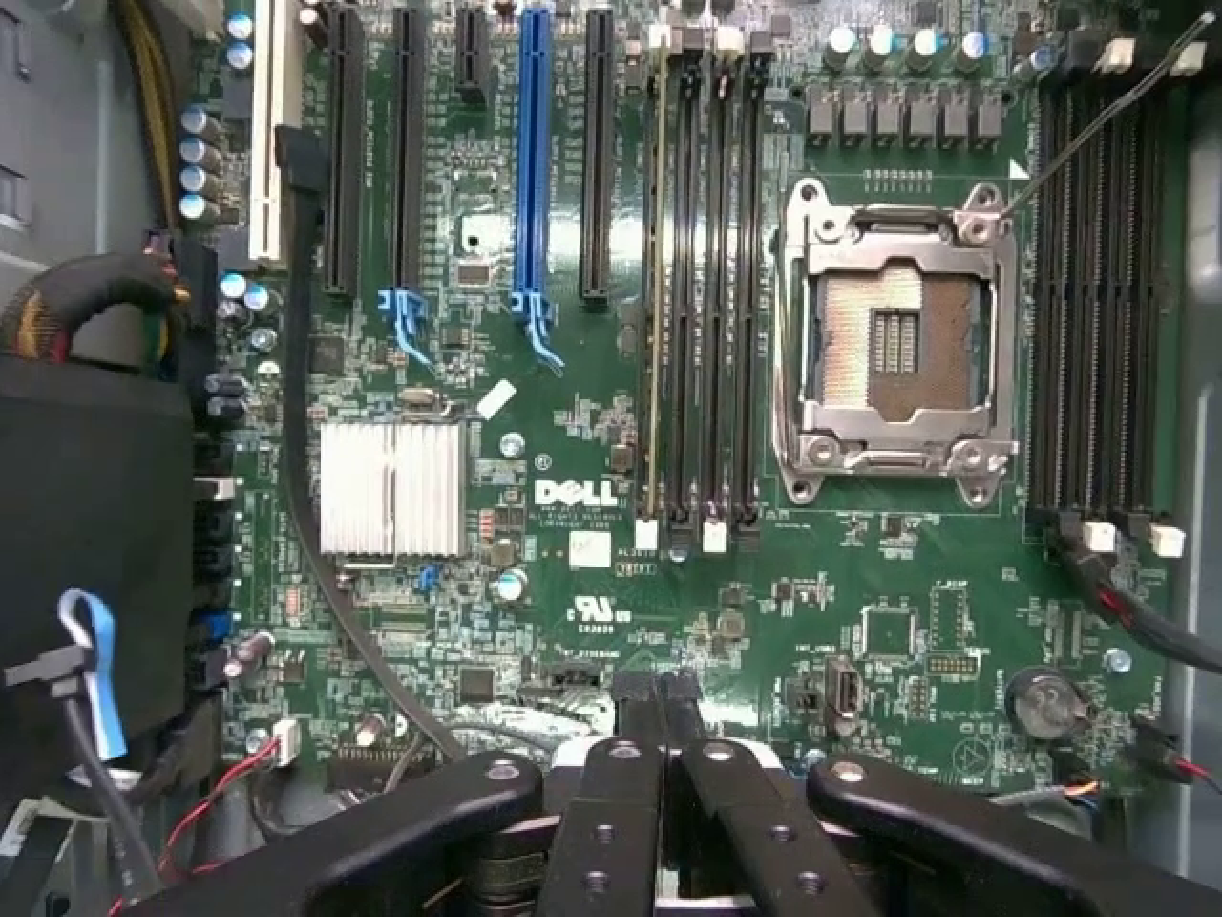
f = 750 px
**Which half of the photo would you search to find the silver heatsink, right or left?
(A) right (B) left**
B

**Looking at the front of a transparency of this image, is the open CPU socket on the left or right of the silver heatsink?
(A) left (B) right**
B

